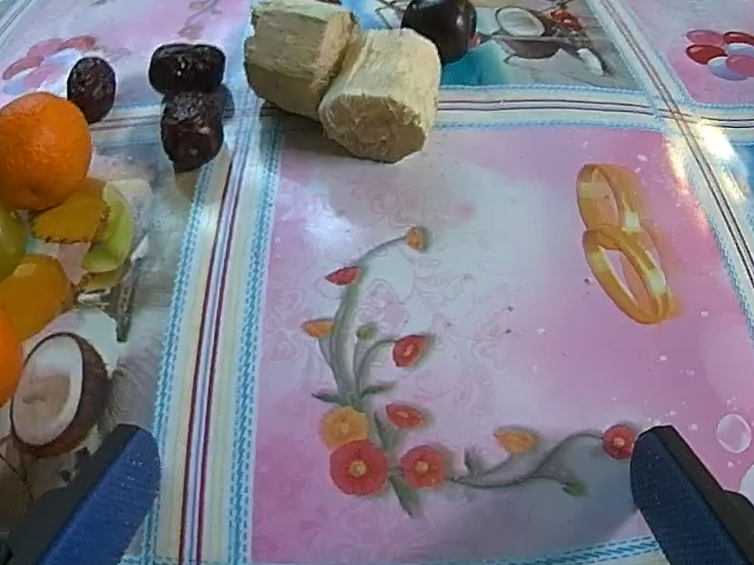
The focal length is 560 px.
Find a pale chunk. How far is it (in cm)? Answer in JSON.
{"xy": [381, 105], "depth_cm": 12.9}
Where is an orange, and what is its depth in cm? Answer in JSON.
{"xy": [34, 154], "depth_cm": 11.8}
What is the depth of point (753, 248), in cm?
13.4
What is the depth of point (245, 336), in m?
0.119
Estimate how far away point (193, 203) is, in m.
0.140
